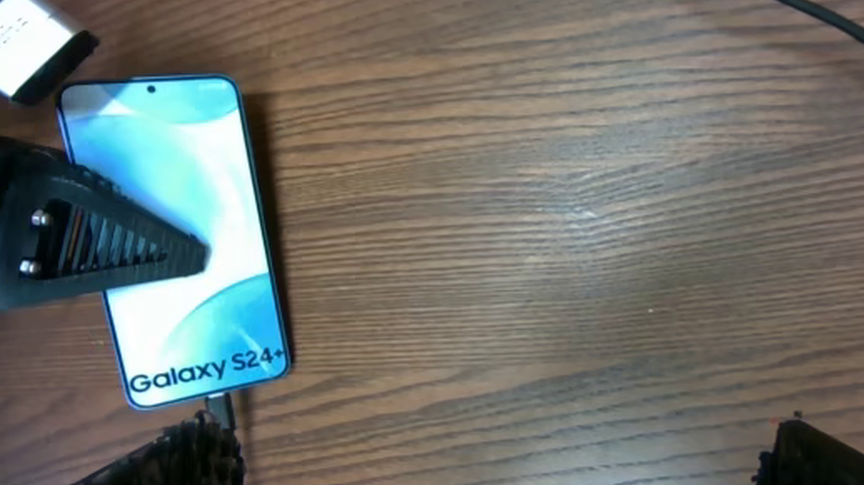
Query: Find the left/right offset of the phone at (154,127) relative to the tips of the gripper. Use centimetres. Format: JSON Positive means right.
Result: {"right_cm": -17.8}
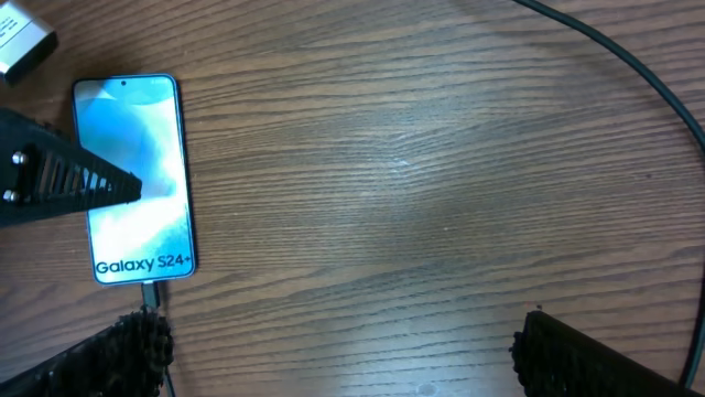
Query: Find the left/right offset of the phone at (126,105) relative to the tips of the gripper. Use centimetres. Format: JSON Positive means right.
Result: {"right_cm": -17.5}
